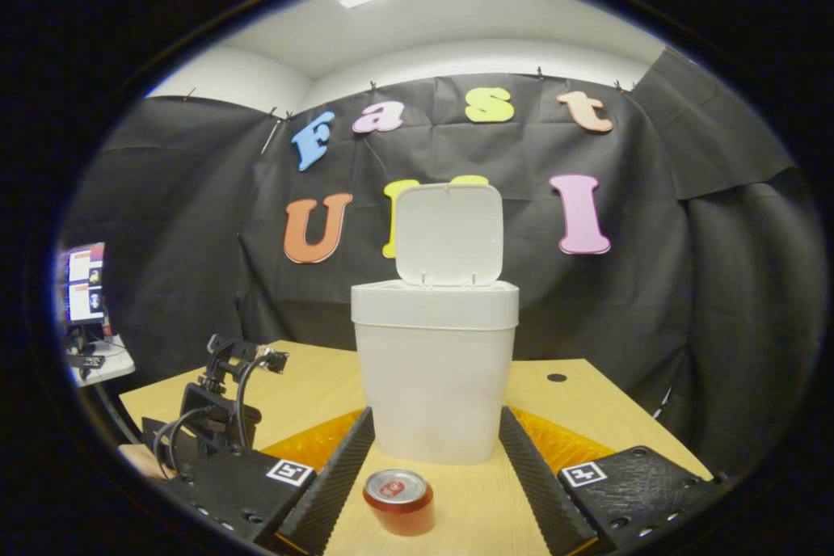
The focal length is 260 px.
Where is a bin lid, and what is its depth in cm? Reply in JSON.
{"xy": [448, 212], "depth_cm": 42.4}
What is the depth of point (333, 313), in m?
0.854
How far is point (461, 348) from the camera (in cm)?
27.3
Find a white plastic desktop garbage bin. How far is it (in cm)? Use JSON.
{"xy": [436, 316], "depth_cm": 26.9}
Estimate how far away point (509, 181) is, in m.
0.724
